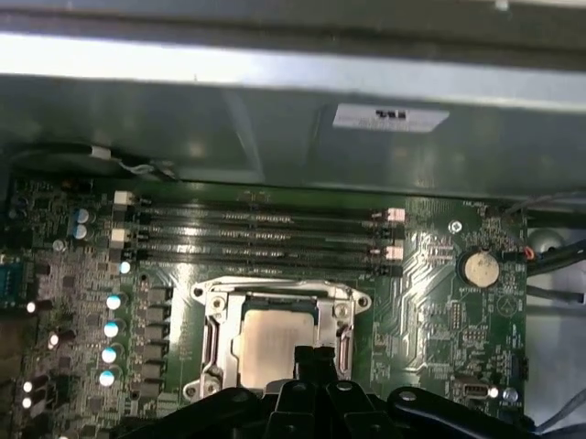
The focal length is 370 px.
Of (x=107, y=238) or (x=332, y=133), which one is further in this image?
(x=107, y=238)

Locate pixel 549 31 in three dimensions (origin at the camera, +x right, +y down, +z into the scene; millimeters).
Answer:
(46, -34, 64)

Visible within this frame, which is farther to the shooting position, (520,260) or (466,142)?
(520,260)

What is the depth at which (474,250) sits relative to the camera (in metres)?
0.208

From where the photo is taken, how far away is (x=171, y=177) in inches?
8.25

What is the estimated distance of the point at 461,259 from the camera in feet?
0.690

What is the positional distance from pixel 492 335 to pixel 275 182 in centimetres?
15.3

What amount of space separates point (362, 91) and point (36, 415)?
24.0 cm

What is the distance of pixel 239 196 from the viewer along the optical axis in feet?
0.688

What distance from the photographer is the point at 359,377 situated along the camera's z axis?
0.673ft

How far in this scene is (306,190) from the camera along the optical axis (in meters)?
0.204

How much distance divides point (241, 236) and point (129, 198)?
63 millimetres

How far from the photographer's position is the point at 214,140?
13.6 cm

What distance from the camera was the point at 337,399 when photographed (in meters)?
0.106

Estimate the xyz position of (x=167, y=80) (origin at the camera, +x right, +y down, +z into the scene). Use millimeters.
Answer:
(-22, -25, 63)

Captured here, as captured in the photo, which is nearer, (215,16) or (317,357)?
(215,16)

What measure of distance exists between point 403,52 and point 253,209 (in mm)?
153

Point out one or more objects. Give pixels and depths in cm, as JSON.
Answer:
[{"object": "pale silver-beige square cpu", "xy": [275, 344], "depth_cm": 19.8}, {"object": "green motherboard", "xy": [431, 273], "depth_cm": 21.0}]
